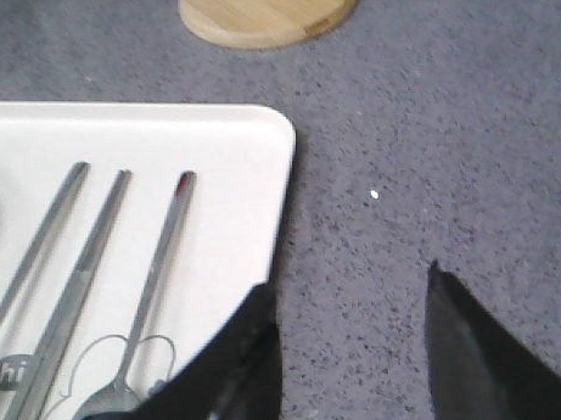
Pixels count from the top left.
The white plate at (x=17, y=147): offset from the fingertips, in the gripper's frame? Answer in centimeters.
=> Left: 21.7 centimetres, down: 6.2 centimetres, forward: 27.2 centimetres
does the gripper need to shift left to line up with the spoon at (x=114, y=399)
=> Yes
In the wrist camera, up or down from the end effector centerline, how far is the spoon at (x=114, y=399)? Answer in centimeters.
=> Down: 11.9 centimetres
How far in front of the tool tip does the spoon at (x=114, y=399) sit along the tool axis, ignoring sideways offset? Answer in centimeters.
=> 10.9 centimetres
